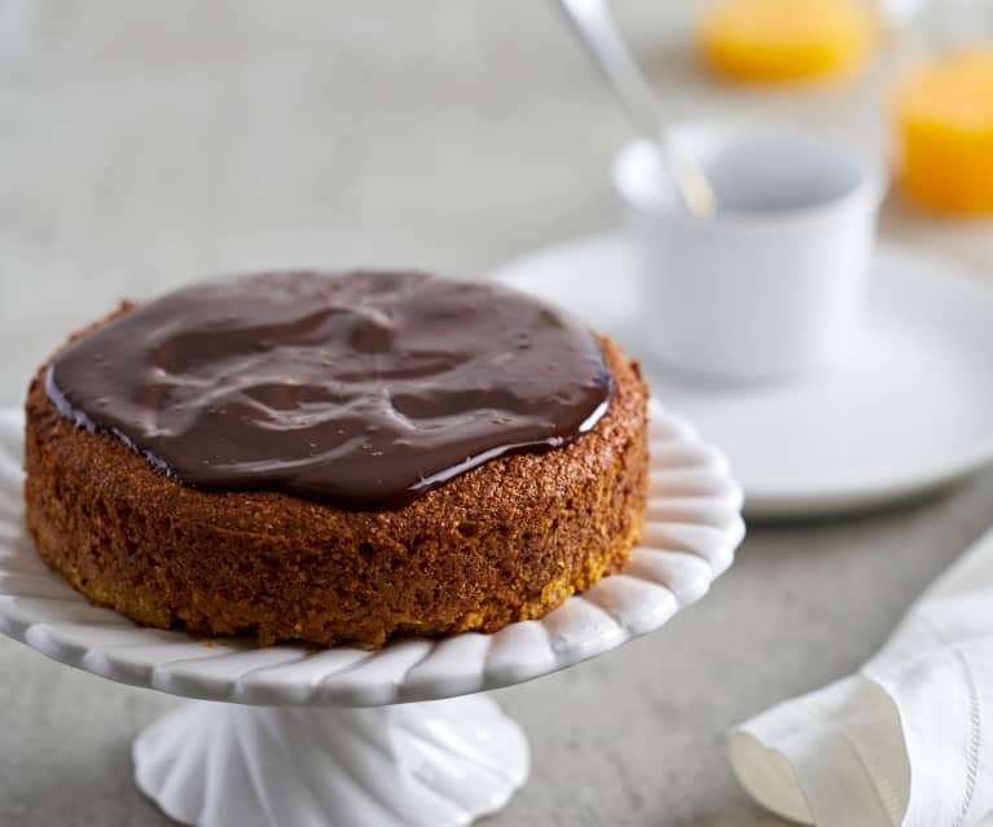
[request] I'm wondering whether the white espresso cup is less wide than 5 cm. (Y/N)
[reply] N.
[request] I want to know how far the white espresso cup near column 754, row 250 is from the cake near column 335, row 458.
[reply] 32.7 cm.
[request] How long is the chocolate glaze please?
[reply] 17.6 cm.
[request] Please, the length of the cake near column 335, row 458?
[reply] 18.7 cm.
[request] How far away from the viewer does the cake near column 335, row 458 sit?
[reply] 68.1 cm.
